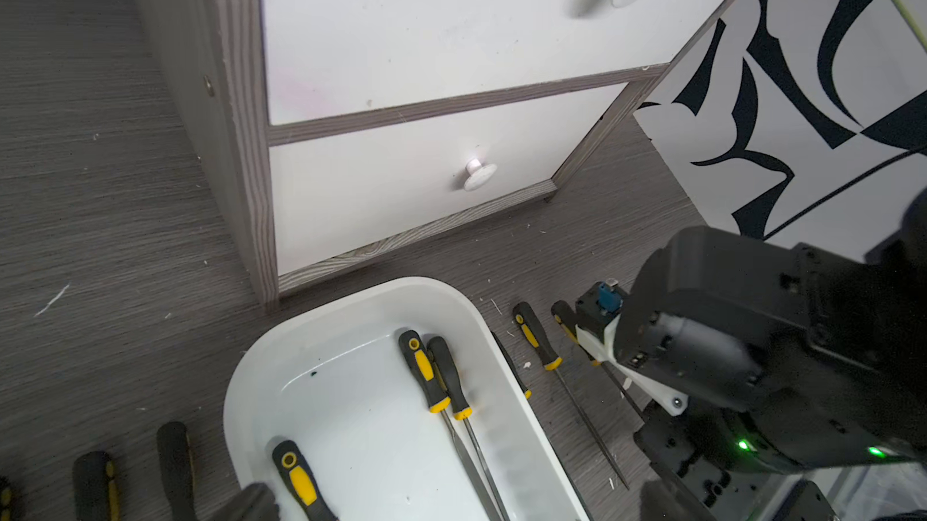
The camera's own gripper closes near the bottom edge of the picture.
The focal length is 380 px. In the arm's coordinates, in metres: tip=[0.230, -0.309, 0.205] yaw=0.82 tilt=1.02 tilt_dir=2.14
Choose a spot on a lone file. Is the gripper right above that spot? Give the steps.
Lone file: pixel (305, 493)
Going straight down, the gripper lands at: (347, 512)
Error right in the image: about -0.027 m
Error up in the image: about 0.010 m
Image right, in the arm's axes = (cos(yaw), sin(yaw)) = (cos(0.82), sin(0.82)) = (0.682, 0.731)
Image up, in the arm's axes = (-sin(yaw), cos(yaw)) = (-0.731, 0.682)
Move = error right * image right + error up * image up = -0.027 * (0.682, 0.731) + 0.010 * (-0.731, 0.682) = (-0.026, -0.013) m
Target = tip + move = (0.230, -0.309) + (-0.026, -0.013) = (0.204, -0.322) m
Distance to move = sqrt((-0.026)^2 + (-0.013)^2) = 0.029 m
Lined up (within 0.02 m)? 0.029 >= 0.02, so no
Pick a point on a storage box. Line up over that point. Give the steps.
Storage box: pixel (236, 409)
Going straight down, the gripper lands at: (347, 512)
Error right in the image: about -0.069 m
Error up in the image: about 0.044 m
Image right, in the arm's axes = (cos(yaw), sin(yaw)) = (cos(0.82), sin(0.82)) = (0.682, 0.731)
Image up, in the arm's axes = (-sin(yaw), cos(yaw)) = (-0.731, 0.682)
Move = error right * image right + error up * image up = -0.069 * (0.682, 0.731) + 0.044 * (-0.731, 0.682) = (-0.079, -0.020) m
Target = tip + move = (0.230, -0.309) + (-0.079, -0.020) = (0.151, -0.329) m
Distance to move = sqrt((-0.079)^2 + (-0.020)^2) = 0.081 m
Lined up to begin with (within 0.02 m)? 0.081 >= 0.02, so no
